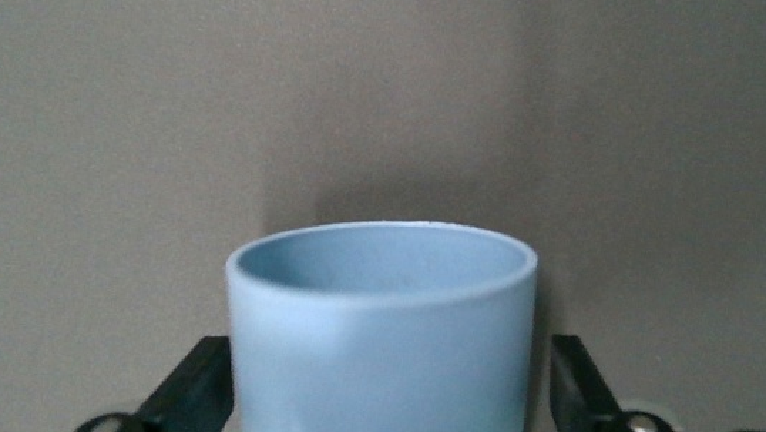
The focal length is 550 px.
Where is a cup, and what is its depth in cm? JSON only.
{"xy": [382, 334], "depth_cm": 12.1}
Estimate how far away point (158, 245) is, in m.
0.18
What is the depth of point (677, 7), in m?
0.18
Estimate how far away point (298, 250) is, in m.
0.16
